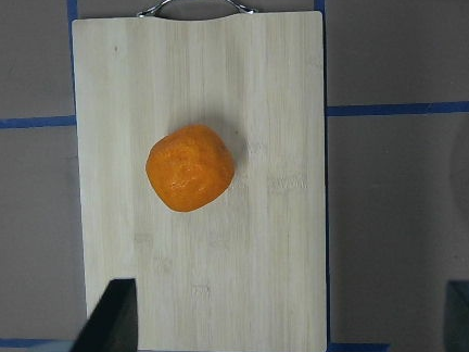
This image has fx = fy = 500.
fingertips to the orange at pixel (190, 167), forward component along the gripper's axis only? Use a full sentence.
Answer: In the gripper's forward direction, the gap from the tips to the orange at pixel (190, 167) measures 26.2cm.
Is the orange at pixel (190, 167) located on the left relative to the gripper in this image? Reply YES or NO.
Answer: YES.
